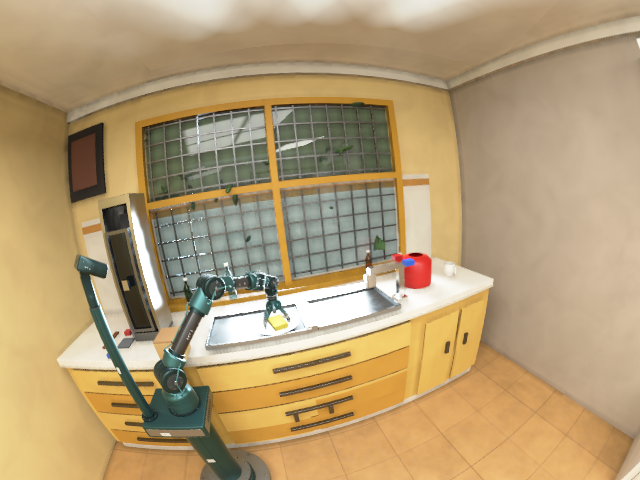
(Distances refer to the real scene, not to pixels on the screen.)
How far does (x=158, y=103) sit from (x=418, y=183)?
88.87 inches

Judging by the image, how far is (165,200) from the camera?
5.061ft

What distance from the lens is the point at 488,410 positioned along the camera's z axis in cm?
128.8

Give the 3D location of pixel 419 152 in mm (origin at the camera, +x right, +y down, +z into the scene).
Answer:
(897, -789, 2044)

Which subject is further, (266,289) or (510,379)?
(510,379)

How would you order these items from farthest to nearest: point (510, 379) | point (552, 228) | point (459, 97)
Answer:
point (459, 97), point (510, 379), point (552, 228)

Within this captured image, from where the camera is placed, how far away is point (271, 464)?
117.4 centimetres

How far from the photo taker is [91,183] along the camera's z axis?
4.362 feet

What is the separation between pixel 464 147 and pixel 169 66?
262.2 centimetres

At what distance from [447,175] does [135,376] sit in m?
2.929

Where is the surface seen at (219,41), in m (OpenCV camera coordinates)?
(-0.625, -1.235, 1.126)

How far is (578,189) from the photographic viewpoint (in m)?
1.025

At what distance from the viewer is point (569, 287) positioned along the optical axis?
1.164m

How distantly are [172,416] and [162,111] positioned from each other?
1943 mm

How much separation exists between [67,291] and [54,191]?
76.8 cm

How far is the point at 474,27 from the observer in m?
0.982

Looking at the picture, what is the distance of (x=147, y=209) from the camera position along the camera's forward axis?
1.513 meters

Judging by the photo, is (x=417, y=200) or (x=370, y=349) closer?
(x=370, y=349)

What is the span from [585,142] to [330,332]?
2072mm

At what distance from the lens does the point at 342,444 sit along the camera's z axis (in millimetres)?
1324

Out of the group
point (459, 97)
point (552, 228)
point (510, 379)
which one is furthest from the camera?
point (459, 97)

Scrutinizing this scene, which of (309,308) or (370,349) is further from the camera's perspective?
(309,308)

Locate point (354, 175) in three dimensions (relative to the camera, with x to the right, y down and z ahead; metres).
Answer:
(0.266, -0.497, 1.877)
